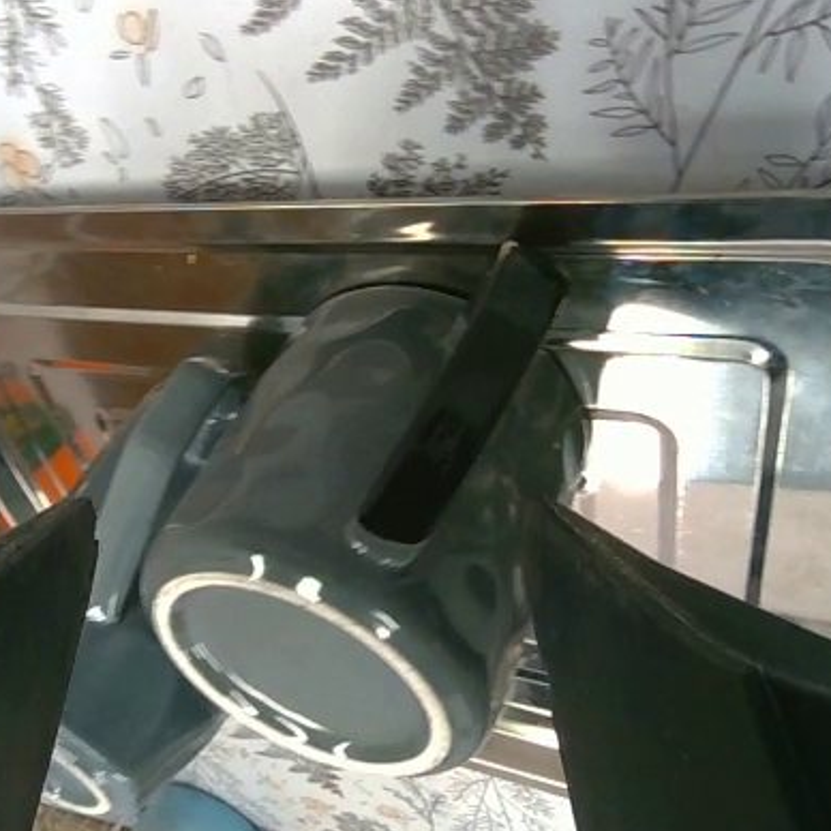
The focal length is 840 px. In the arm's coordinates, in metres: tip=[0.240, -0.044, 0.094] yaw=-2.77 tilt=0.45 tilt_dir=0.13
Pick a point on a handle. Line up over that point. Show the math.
Handle: at (457, 393)
Spot straight below the gripper: (384, 392)
Error right in the image ≈ 0.017 m
Error up in the image ≈ 0.014 m
Image right, in the arm's axes = (cos(yaw), sin(yaw)) = (cos(-2.77), sin(-2.77)) = (-0.932, -0.363)
Image up, in the arm's axes = (-sin(yaw), cos(yaw)) = (0.363, -0.932)
Move = error right × image right + error up × image up = 0.017 × (-0.932, -0.363) + 0.014 × (0.363, -0.932) = (-0.011, -0.019) m
Goal = tip + move = (0.240, -0.044) + (-0.011, -0.019) = (0.229, -0.063) m
Length of the move = √((-0.011)² + (-0.019)²) = 0.022 m
Lined up before the move (within 0.02 m)? 0.022 ≥ 0.02, so no
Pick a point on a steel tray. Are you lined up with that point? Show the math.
Steel tray: at (273, 234)
Spot straight below the gripper: (384, 392)
Error right in the image ≈ -0.043 m
Error up in the image ≈ 0.006 m
Image right, in the arm's axes = (cos(yaw), sin(yaw)) = (cos(-2.77), sin(-2.77)) = (-0.932, -0.363)
Image up, in the arm's axes = (-sin(yaw), cos(yaw)) = (0.363, -0.932)
Move = error right × image right + error up × image up = -0.043 × (-0.932, -0.363) + 0.006 × (0.363, -0.932) = (0.042, 0.010) m
Goal = tip + move = (0.240, -0.044) + (0.042, 0.010) = (0.282, -0.034) m
Length of the move = √(0.042² + 0.010²) = 0.043 m
Lined up (within 0.02 m)? 0.043 ≥ 0.02, so no
